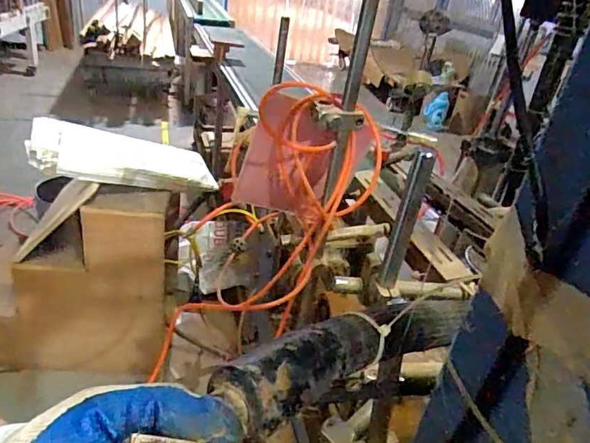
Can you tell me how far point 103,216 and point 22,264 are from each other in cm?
30.5

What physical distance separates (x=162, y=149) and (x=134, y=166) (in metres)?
0.16

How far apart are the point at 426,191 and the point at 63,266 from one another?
1.14m

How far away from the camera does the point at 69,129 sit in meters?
1.36

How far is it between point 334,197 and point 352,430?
39.4 centimetres

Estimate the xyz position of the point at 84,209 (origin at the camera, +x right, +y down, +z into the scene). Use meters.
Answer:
(-0.640, -0.038, 1.385)

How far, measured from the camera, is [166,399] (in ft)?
0.68

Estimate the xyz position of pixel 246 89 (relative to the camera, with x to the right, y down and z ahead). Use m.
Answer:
(-0.279, -0.747, 2.648)

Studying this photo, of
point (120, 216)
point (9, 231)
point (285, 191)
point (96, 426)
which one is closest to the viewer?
point (96, 426)

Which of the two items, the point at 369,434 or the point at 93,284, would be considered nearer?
the point at 369,434

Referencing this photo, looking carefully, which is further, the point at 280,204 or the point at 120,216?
the point at 120,216

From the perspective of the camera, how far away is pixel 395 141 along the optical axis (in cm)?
156.4

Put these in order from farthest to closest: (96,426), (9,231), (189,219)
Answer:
(9,231) > (189,219) > (96,426)

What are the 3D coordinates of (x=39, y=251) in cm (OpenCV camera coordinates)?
(-84.5, 9.9, 149.5)

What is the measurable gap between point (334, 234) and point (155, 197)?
2.408ft

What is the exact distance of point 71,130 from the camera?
1366 mm

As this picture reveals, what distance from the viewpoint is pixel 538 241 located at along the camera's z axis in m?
0.24

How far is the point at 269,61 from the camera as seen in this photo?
251.6 cm

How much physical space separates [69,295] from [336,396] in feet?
4.76

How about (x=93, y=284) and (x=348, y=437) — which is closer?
(x=348, y=437)

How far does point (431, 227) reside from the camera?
4.089ft

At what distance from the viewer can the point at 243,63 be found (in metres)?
2.47

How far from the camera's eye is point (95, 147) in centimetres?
139.2
